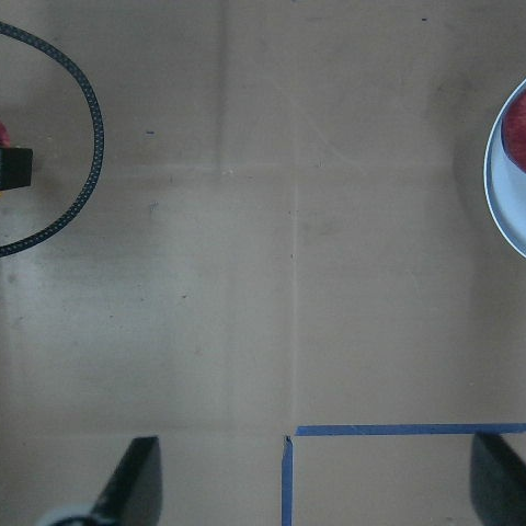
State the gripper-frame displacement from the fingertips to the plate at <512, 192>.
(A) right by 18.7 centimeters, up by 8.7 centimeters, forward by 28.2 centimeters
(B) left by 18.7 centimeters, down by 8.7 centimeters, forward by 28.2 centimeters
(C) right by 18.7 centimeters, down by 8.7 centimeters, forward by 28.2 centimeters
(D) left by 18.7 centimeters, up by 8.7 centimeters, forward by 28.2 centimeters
(A) right by 18.7 centimeters, up by 8.7 centimeters, forward by 28.2 centimeters
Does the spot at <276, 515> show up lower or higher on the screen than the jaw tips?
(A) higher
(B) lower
(B) lower
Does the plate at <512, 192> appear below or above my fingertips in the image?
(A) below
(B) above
(B) above
